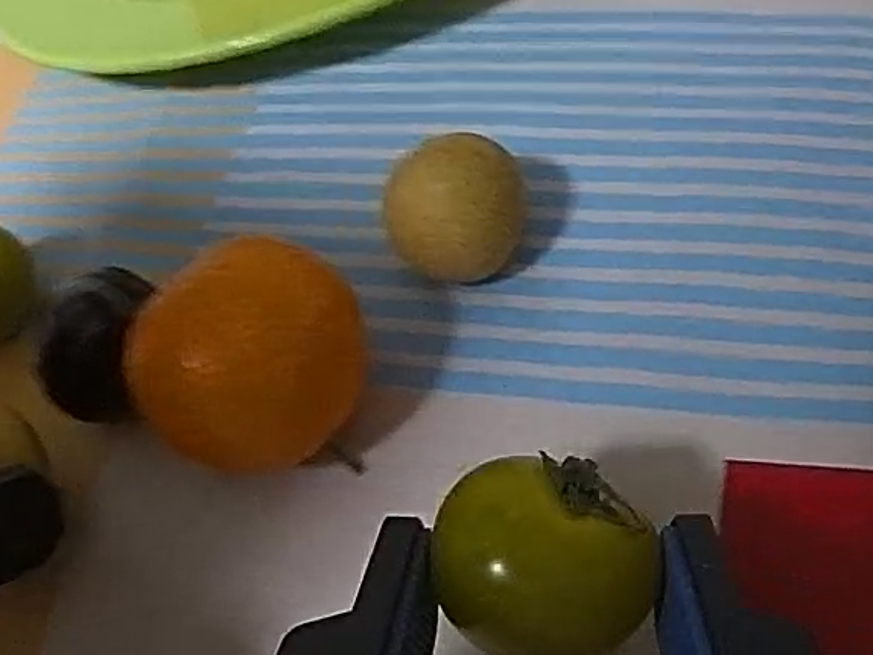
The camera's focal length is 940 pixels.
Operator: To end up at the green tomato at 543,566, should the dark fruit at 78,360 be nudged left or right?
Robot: Right.
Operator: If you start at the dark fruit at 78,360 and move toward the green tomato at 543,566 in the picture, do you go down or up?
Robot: Down.
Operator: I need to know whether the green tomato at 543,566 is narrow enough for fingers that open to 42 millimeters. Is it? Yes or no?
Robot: Yes.
